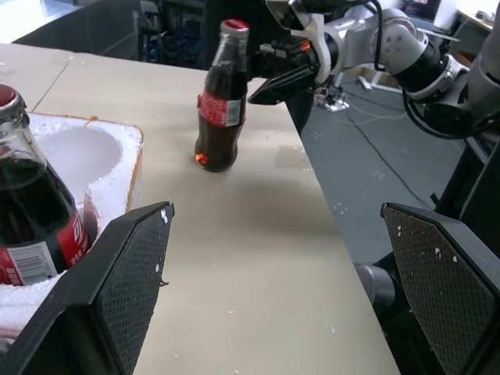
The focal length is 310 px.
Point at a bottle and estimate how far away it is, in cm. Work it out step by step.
Position in the image: (223, 99)
Edges: (216, 171), (228, 20)
Apparent size = sqrt((228 - 216)^2 + (171 - 20)^2) = 151 px
Physical size ≈ 17.5 cm
Distance = focal length * physical size / apparent size = 310 * 17.5 / 151 = 35.9 cm
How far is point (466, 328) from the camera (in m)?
0.064
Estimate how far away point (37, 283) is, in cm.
15.7
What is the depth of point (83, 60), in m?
0.554
